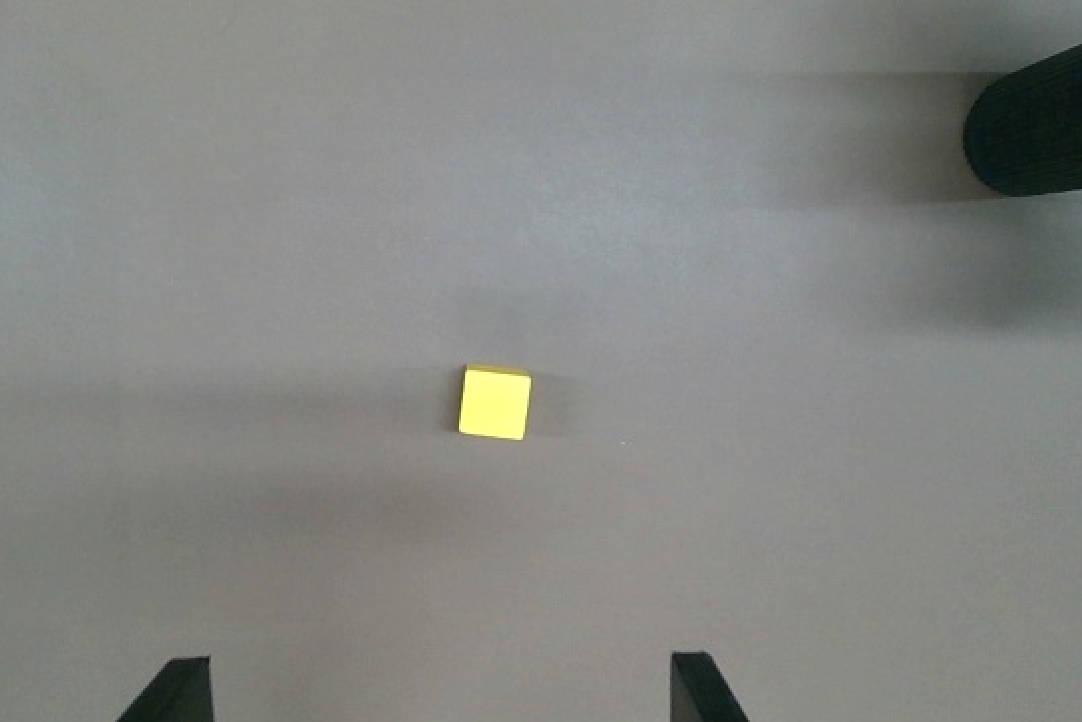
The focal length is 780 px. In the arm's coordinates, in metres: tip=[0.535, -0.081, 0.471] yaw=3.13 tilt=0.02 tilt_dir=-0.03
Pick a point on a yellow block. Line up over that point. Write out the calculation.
Yellow block: pixel (495, 393)
Going straight down, the gripper lands at: (486, 398)
Gap right in the picture ~ 0.007 m
Gap up in the picture ~ 0.005 m
Picture right, in the arm's axes = (cos(yaw), sin(yaw)) = (cos(3.13), sin(3.13)) = (-1.000, 0.012)
Picture up, in the arm's axes = (-sin(yaw), cos(yaw)) = (-0.012, -1.000)
Move = gap right * picture right + gap up * picture up = 0.007 * (-1.000, 0.012) + 0.005 * (-0.012, -1.000) = (-0.007, -0.005) m
Target = tip + move = (0.535, -0.081) + (-0.007, -0.005) = (0.528, -0.086) m
Length of the move = sqrt((-0.007)**2 + (-0.005)**2) = 0.009 m
Lined up before the move (within 0.02 m)? 0.009 < 0.02, so yes
